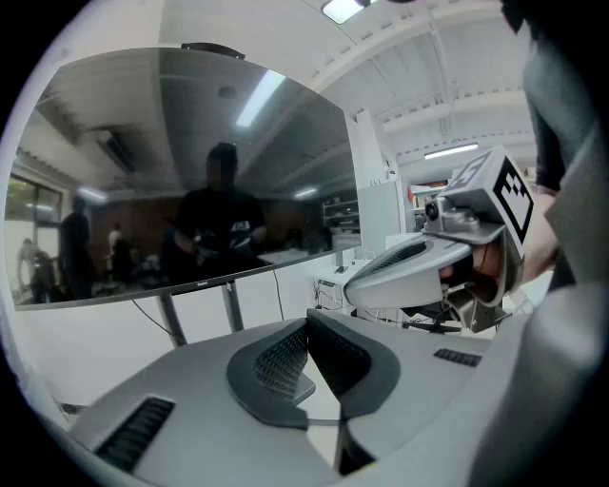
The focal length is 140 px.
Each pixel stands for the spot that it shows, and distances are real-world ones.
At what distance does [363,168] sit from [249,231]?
2.097m

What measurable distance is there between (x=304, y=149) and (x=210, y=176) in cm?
30.7

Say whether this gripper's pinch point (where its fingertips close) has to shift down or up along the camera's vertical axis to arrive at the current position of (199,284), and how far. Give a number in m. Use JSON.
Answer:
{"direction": "down", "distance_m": 0.038}

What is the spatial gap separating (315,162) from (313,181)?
0.076m

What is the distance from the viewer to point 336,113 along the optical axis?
54.4 centimetres

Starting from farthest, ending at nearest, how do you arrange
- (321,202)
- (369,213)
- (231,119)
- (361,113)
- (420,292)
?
(361,113) > (369,213) > (321,202) > (231,119) > (420,292)

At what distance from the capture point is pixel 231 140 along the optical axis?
289mm

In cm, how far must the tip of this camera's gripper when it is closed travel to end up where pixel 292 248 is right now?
29.9

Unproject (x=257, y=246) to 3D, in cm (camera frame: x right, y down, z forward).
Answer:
(-11.7, 1.3, 33.9)

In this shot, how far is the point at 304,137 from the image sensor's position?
1.407 ft

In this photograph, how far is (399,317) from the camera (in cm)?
123.6

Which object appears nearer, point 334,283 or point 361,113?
point 334,283

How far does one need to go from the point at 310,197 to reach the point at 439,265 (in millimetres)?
412

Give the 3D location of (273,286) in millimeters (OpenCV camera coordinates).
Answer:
(-218, 310, 939)

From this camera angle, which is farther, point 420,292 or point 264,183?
point 264,183

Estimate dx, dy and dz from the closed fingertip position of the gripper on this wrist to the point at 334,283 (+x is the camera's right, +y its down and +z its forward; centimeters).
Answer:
(18.5, 23.4, 82.2)

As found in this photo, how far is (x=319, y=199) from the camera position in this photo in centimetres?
47.2

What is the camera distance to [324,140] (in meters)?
0.492

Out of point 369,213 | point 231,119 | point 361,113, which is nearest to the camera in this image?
point 231,119

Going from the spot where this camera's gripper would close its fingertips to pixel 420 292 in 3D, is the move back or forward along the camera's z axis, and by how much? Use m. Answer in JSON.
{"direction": "back", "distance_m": 0.025}

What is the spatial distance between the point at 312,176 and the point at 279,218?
196 millimetres

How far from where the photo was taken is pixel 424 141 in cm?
234.7

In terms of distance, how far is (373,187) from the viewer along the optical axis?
1.291 meters

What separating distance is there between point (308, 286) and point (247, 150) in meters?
1.033

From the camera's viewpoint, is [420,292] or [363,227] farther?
[363,227]

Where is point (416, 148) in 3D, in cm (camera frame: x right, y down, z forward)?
(282.1, -236.6, 274.4)

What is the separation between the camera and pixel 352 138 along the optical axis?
1.762 metres
